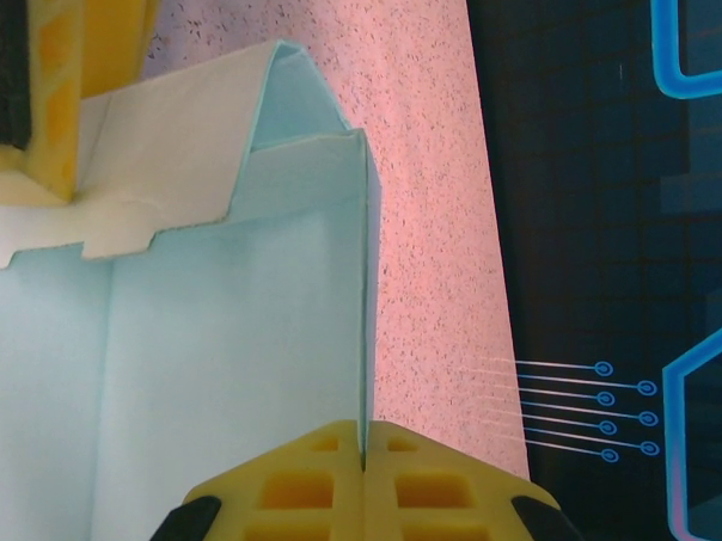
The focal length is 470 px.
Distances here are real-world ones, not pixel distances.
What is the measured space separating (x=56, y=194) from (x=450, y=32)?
0.387 metres

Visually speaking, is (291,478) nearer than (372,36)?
Yes

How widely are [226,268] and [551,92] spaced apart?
0.402 metres

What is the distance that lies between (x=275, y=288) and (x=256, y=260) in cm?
1.1

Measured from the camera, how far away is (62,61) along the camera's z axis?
70mm

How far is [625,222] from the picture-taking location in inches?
17.36

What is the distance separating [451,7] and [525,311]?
0.317 meters

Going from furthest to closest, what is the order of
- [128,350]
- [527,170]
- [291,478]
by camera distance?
[527,170] > [128,350] > [291,478]

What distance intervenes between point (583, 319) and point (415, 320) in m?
0.249

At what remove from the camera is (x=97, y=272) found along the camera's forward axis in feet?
0.506

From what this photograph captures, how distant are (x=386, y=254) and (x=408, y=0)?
0.189m

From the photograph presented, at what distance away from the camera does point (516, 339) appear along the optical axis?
0.541m

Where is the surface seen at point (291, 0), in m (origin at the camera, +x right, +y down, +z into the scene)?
(-0.036, -0.138, 0.237)

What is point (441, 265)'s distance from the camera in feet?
1.232

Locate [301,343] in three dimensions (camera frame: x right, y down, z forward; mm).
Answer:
(-17, 21, 134)

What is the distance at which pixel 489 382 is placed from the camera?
0.457 meters

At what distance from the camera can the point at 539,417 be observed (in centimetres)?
55.8

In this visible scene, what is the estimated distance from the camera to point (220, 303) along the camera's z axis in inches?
5.75

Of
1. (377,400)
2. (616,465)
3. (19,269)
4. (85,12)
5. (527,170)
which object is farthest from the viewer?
(616,465)

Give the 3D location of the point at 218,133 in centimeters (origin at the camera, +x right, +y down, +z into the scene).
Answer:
(-2.6, -2.5, 8.4)

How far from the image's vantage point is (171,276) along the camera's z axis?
154 mm

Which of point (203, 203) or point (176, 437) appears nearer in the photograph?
point (203, 203)

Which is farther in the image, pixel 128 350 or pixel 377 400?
pixel 377 400
